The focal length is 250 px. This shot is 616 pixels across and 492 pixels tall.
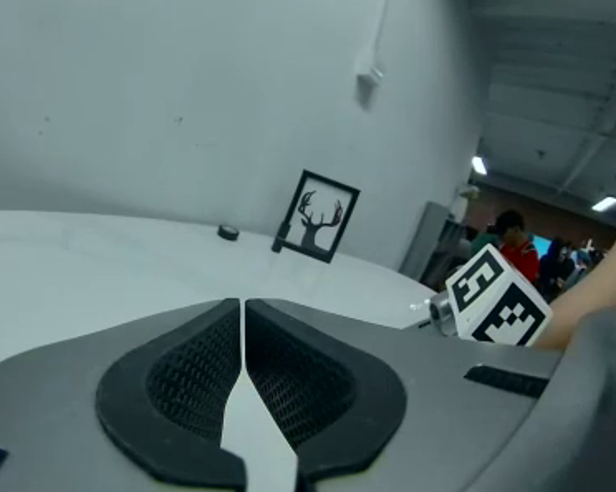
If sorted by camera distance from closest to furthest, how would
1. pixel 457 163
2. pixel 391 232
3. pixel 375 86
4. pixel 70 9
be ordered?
1. pixel 70 9
2. pixel 375 86
3. pixel 391 232
4. pixel 457 163

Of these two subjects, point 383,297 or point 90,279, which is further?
point 383,297

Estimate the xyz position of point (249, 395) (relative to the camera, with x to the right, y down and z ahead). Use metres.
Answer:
(-0.049, 0.148, 0.237)

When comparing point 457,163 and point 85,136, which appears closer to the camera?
point 85,136

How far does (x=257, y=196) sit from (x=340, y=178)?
1.096 ft

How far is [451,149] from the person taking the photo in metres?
1.580

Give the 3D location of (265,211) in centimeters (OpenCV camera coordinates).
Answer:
(-11.2, -9.2, 67.1)

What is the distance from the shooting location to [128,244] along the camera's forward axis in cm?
33.0

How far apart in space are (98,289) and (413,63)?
1.260 m

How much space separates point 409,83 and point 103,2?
3.625ft

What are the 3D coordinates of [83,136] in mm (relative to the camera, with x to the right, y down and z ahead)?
(-383, -173, 290)

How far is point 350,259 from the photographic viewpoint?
805 millimetres

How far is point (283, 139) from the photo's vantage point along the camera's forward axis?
1.986ft

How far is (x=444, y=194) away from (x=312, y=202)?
153.7 centimetres

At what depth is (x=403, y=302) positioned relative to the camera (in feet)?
2.125

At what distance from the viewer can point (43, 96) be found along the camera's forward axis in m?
0.208

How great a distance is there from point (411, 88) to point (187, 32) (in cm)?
95.9

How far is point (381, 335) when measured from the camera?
3.57 inches

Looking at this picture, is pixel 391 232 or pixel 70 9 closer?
pixel 70 9

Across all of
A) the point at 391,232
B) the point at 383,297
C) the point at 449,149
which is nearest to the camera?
the point at 383,297

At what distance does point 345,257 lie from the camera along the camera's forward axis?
796 millimetres

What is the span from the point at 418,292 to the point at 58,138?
0.946 metres

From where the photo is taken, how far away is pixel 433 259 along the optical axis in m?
1.898
